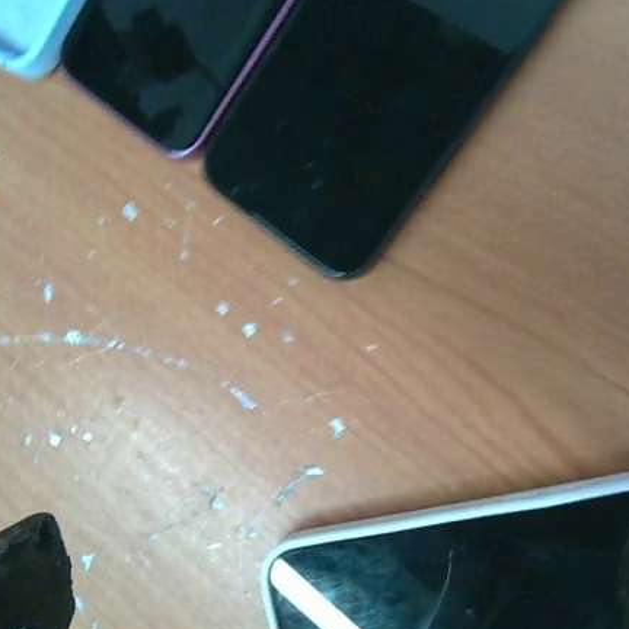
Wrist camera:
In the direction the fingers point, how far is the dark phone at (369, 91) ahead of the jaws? 5 inches
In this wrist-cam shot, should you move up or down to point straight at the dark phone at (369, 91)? Up
